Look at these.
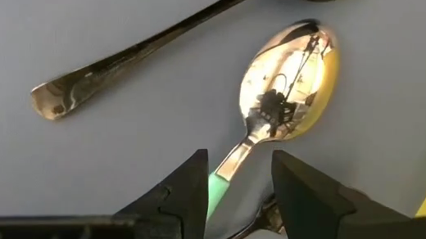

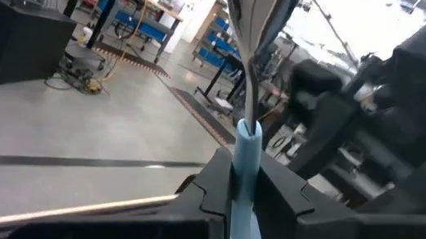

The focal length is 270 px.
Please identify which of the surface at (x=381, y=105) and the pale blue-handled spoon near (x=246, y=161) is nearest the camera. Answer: The pale blue-handled spoon near (x=246, y=161)
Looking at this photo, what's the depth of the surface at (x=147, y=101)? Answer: ~128.6 inches
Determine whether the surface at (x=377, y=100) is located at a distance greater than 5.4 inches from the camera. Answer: Yep
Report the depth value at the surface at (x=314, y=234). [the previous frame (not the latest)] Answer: ~2.8 inches
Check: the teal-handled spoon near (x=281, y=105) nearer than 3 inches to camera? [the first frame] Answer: Nope
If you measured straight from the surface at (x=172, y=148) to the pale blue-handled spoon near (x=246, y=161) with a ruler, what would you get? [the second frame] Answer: ~101.3 inches
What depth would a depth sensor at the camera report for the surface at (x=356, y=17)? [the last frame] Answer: ~177.6 inches
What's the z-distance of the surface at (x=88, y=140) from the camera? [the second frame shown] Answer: ~77.4 inches
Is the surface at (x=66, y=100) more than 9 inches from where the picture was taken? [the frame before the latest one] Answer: Nope
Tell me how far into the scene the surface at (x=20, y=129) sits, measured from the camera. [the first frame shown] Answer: ~5.2 inches
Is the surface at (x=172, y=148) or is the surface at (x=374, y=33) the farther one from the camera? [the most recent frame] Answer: The surface at (x=374, y=33)
